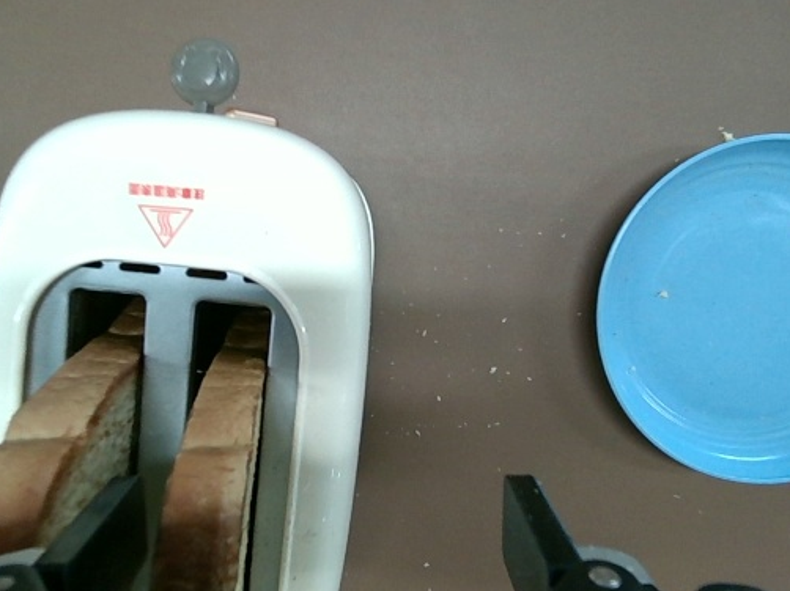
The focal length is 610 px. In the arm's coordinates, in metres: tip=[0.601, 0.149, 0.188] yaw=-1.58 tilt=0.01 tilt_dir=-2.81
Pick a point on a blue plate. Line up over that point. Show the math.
Blue plate: pixel (730, 294)
Spot straight below the gripper: (332, 437)
Gap right in the image ≈ 0.227 m
Gap up in the image ≈ 0.019 m
Image right, in the arm's axes = (cos(yaw), sin(yaw)) = (cos(-1.58), sin(-1.58)) = (-0.009, -1.000)
Image up, in the arm's axes = (-sin(yaw), cos(yaw)) = (1.000, -0.009)
Move = gap right * image right + gap up * image up = 0.227 * (-0.009, -1.000) + 0.019 * (1.000, -0.009) = (0.017, -0.227) m
Target = tip + move = (0.601, 0.149) + (0.017, -0.227) = (0.618, -0.078) m
Length of the move = sqrt(0.017^2 + (-0.227)^2) = 0.228 m
Lined up already (within 0.02 m)? 0.228 >= 0.02, so no
